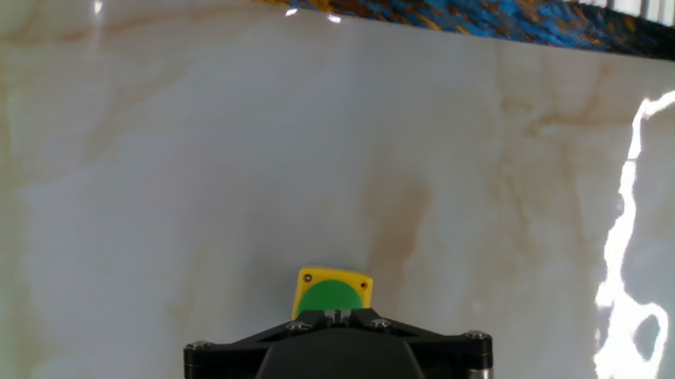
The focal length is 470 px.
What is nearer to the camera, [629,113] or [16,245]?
[16,245]

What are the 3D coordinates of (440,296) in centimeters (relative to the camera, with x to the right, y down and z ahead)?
(10.3, 10.4, 49.7)

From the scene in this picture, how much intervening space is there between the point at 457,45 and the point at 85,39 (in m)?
0.39

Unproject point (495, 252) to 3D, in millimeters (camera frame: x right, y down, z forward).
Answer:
(162, 59, 503)

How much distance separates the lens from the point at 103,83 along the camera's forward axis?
49.6 cm

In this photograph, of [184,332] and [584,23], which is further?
[584,23]

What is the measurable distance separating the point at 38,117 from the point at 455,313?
0.47m

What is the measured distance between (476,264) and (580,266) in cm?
11.1

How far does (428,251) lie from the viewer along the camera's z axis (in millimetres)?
500

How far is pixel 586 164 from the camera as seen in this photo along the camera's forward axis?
20.20 inches

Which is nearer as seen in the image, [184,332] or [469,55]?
[184,332]

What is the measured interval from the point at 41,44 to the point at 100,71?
0.07 meters

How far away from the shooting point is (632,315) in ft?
1.66

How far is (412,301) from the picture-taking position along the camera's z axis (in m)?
0.49

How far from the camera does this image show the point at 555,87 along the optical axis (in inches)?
20.36

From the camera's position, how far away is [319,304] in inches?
14.88

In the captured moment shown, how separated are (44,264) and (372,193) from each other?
0.34 meters

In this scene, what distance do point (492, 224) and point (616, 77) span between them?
21.3 centimetres

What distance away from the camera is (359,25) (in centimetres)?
51.4

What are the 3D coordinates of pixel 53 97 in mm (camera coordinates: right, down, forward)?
(-297, -102, 492)

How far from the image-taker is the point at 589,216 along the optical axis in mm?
510
